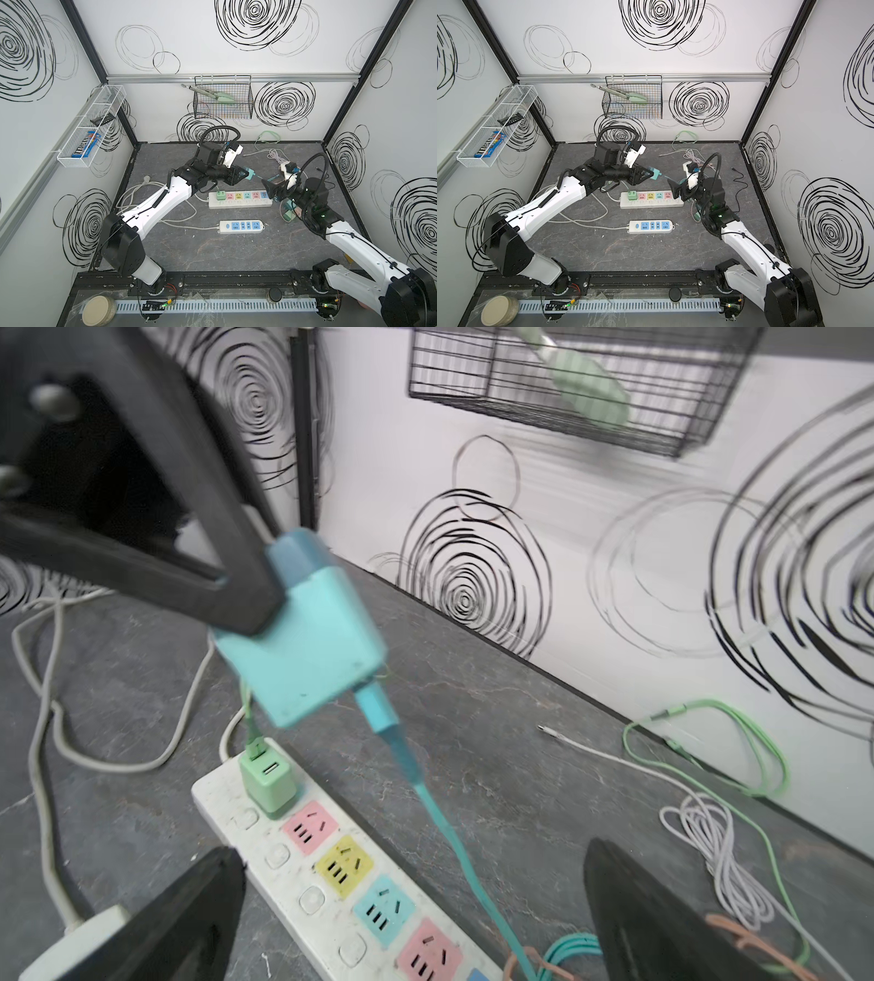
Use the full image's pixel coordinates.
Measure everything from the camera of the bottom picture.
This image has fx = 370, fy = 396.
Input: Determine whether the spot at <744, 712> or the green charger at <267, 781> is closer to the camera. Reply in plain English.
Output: In the depth comparison of the spot at <744, 712> and the green charger at <267, 781>, the closer one is the green charger at <267, 781>.
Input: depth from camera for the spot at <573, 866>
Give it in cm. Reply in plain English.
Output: In camera coordinates, the spot at <573, 866> has a depth of 34.6 cm.
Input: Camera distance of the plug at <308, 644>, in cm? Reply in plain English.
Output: From the lens, the plug at <308, 644> is about 10.6 cm away.
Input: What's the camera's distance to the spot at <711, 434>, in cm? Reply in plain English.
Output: Relative to the camera, the spot at <711, 434> sits at a depth of 39.4 cm.
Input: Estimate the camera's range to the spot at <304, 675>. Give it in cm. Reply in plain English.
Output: The spot at <304, 675> lies at roughly 10.7 cm from the camera.
